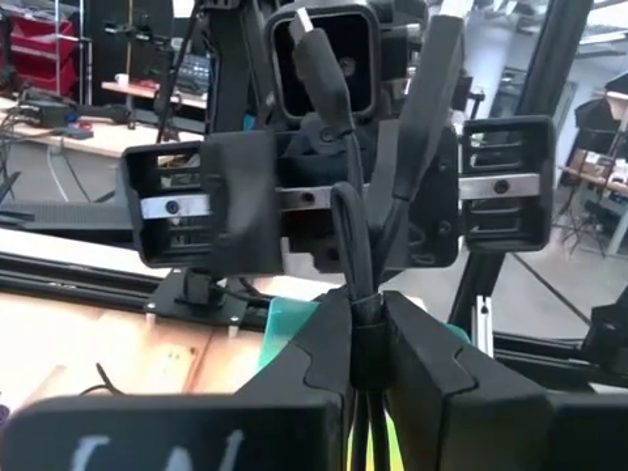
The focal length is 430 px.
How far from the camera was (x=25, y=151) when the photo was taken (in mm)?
1810

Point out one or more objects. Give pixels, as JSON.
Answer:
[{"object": "black cable", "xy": [351, 249]}]

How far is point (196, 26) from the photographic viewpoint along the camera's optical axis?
1.495 ft

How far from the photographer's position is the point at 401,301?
0.096 metres

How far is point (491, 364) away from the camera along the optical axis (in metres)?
0.065

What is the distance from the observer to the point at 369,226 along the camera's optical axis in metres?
0.109

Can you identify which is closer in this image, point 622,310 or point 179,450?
point 179,450

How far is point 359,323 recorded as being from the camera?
0.094 metres

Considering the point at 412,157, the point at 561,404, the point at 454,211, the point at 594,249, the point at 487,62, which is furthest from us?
the point at 594,249

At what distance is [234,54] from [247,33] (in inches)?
3.53

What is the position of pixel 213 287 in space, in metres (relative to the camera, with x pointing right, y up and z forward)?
(-0.137, -0.071, 0.586)

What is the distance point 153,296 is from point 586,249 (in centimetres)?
519.9

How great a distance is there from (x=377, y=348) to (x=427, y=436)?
2.8 centimetres

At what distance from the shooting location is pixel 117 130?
2.167m

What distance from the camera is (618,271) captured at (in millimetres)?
4212

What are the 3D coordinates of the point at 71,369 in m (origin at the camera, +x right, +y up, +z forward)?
(-0.256, -0.142, 0.452)

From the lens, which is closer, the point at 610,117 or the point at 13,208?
the point at 13,208

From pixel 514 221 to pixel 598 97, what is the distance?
5.274 metres
